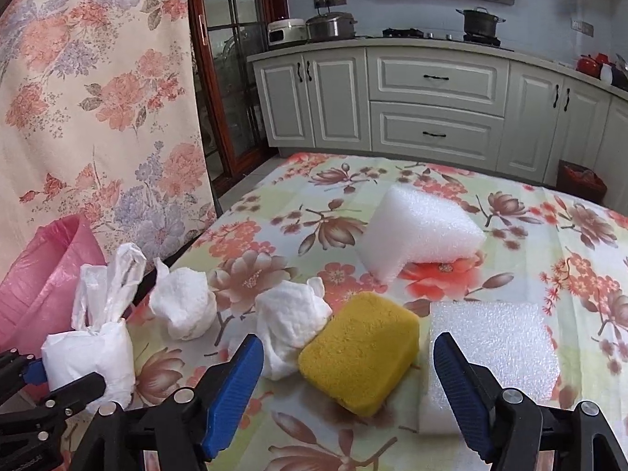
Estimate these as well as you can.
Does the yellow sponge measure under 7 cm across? Yes.
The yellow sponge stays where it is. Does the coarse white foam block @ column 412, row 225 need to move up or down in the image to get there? Down.
